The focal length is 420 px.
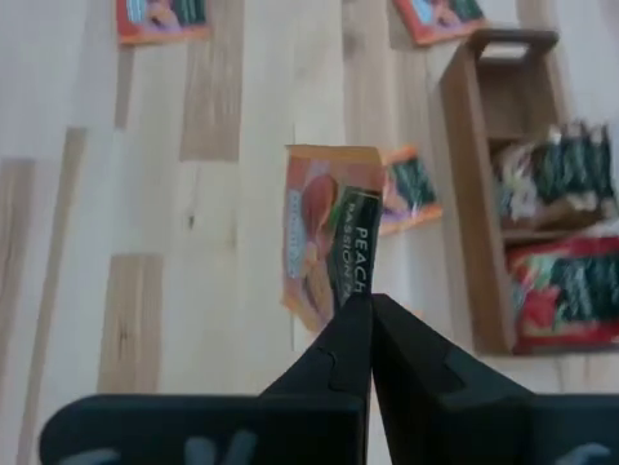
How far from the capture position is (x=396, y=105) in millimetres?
359

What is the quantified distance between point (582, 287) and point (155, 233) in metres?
0.298

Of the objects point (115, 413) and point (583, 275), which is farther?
point (583, 275)

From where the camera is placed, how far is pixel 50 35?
355 millimetres

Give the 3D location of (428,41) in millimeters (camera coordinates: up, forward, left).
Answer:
(173, 375, -109)

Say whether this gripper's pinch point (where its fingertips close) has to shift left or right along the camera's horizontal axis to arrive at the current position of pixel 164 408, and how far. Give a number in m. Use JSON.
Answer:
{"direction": "left", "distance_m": 0.028}

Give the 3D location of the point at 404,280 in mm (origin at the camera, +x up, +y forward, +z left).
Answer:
(-37, 318, -73)

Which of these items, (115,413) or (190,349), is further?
(190,349)

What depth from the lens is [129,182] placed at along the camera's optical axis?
32.5 centimetres

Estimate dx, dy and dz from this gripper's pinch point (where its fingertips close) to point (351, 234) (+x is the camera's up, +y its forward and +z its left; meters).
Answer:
(0.019, 0.012, 0.003)

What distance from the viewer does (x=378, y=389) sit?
91mm

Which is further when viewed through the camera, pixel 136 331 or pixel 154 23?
pixel 154 23

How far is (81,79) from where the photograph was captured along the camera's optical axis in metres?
0.346

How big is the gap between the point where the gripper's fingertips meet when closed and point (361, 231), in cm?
2.1

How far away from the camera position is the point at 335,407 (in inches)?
1.38

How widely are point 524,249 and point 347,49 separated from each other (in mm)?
227

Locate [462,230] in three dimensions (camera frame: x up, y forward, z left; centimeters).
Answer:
(0.2, 32.8, -12.2)

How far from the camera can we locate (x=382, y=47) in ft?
1.230

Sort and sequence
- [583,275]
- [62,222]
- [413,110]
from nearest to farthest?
1. [583,275]
2. [62,222]
3. [413,110]

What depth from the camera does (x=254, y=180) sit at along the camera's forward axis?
0.332 meters

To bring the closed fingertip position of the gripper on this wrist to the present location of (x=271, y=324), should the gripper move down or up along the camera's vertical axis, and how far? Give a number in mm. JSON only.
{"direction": "down", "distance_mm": 47}

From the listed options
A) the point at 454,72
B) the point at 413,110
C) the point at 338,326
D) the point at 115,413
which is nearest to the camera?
the point at 115,413

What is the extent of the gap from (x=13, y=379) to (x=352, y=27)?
0.381m

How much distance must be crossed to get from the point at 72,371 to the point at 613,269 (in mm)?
363

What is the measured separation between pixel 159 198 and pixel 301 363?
11.16 inches

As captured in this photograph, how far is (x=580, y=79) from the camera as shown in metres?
0.381

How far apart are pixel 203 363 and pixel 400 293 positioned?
0.152m
